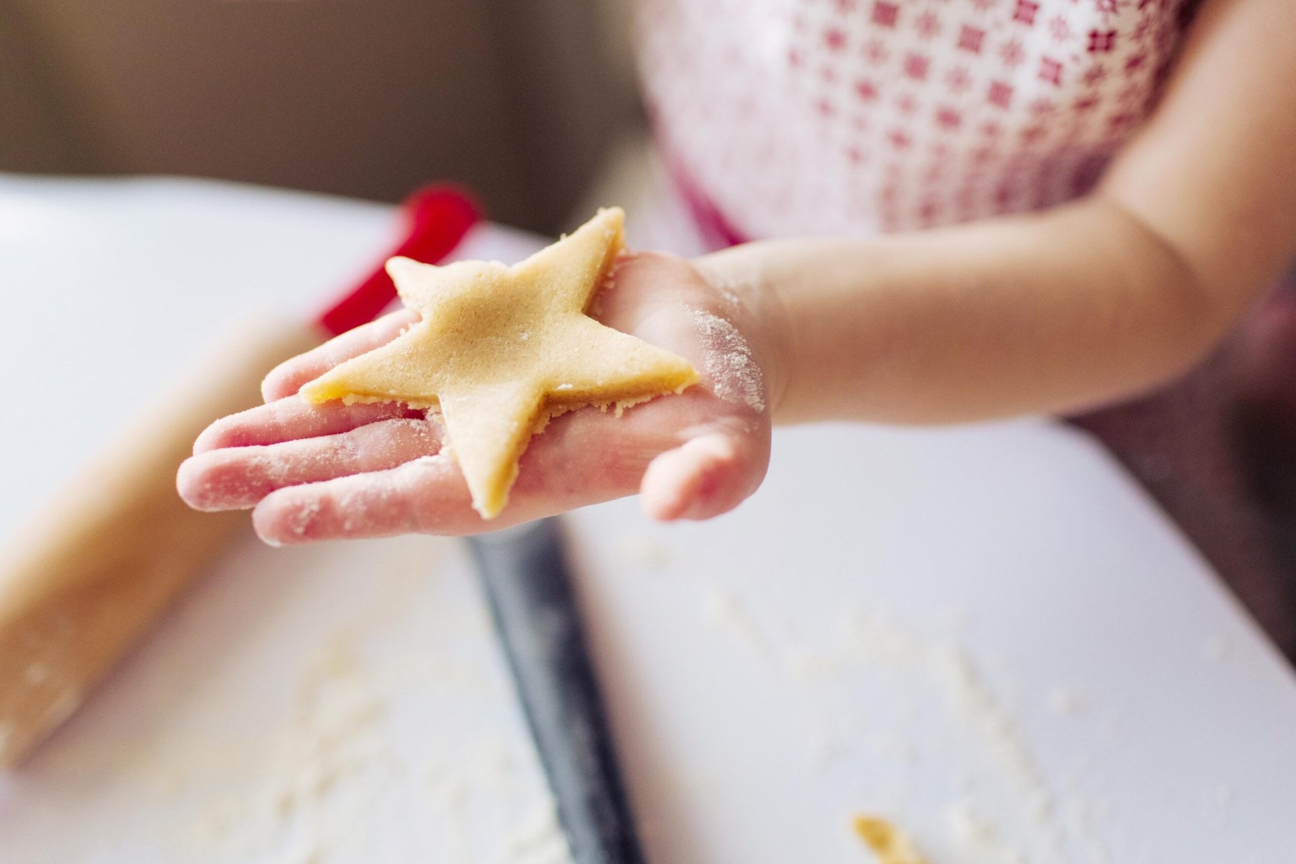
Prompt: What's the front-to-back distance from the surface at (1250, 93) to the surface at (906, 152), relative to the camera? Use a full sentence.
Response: Depth-wise, the surface at (906, 152) exceeds the surface at (1250, 93) by 2.2 in.

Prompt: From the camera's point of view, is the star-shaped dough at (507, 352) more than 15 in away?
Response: no

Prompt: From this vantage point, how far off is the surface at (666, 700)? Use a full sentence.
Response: The depth at the surface at (666, 700) is 11.2 in.

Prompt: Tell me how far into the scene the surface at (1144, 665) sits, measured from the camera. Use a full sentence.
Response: The camera sees the surface at (1144, 665) at a depth of 11.2 in.

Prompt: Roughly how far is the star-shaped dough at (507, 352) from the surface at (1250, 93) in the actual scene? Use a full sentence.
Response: The real-world distance between the star-shaped dough at (507, 352) and the surface at (1250, 93) is approximately 6.3 in.

